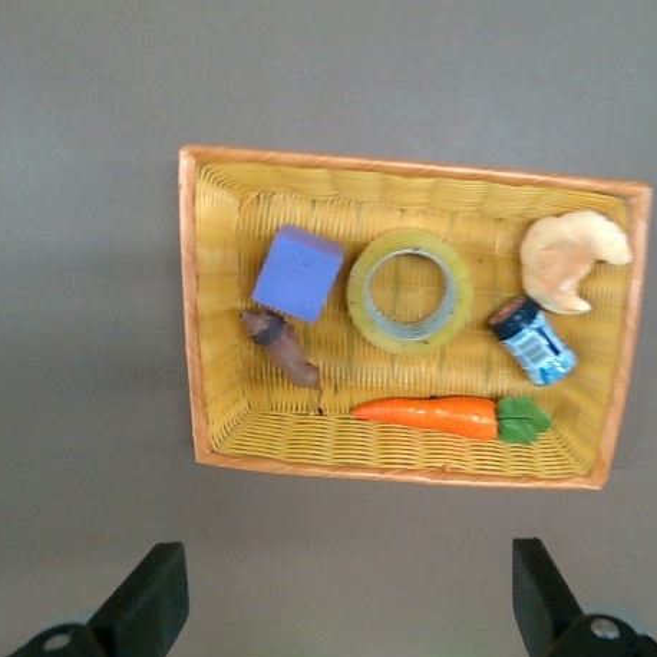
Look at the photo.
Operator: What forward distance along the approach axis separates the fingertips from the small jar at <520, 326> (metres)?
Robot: 0.35 metres.
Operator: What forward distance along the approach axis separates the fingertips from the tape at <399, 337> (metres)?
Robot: 0.35 metres.
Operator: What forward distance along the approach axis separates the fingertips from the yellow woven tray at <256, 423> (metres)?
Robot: 0.38 metres.
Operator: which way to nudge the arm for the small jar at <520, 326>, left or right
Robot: Right.
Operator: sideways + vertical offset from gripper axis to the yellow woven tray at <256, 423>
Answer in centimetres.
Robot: Left 12 centimetres / down 6 centimetres.
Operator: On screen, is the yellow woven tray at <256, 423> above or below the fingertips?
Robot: Above.
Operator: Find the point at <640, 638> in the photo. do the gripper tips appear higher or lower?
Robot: Higher.
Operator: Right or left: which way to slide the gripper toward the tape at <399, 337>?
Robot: Right.
